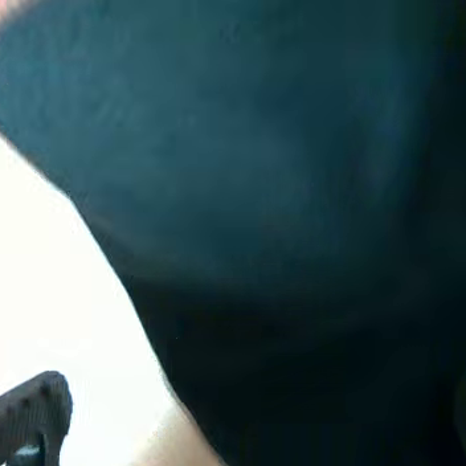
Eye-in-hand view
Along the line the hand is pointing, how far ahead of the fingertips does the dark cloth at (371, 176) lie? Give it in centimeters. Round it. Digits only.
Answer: 10
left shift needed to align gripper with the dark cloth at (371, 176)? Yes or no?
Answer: No.
